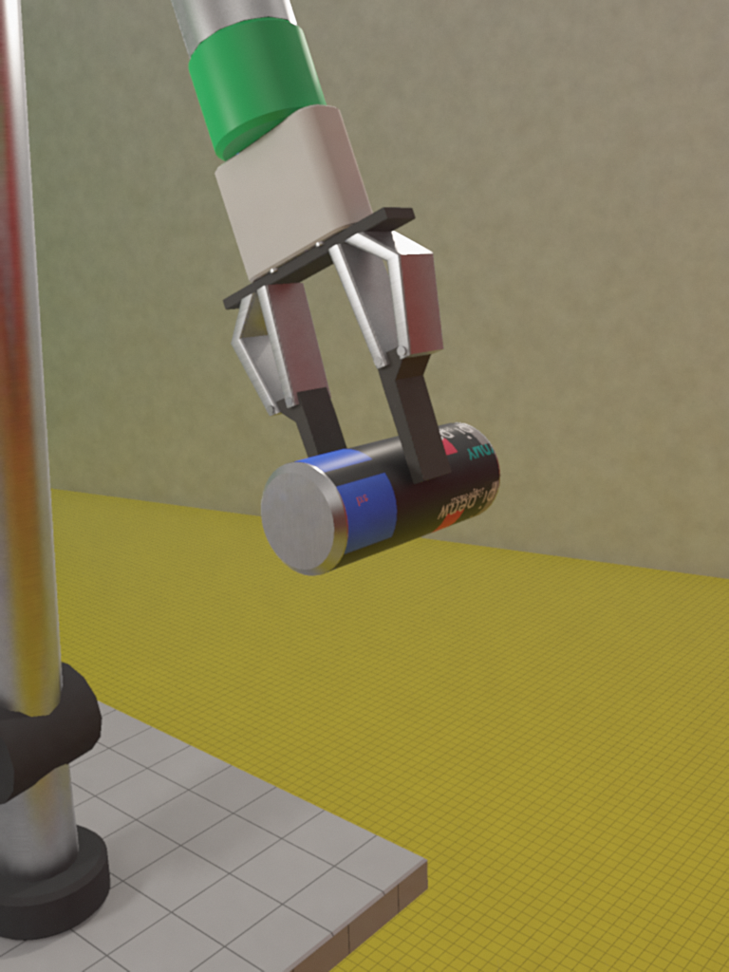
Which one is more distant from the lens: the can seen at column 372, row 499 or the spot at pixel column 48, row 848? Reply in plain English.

That would be the spot at pixel column 48, row 848.

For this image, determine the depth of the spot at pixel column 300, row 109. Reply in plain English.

It's 19.7 inches away.

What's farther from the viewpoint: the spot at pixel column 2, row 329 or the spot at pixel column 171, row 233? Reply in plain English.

The spot at pixel column 171, row 233 is the more distant one.

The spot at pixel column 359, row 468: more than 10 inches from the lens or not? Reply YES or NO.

YES.

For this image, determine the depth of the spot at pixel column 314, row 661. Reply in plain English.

About 124.1 inches from the camera.

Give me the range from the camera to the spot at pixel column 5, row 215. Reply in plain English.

About 24.0 inches from the camera.

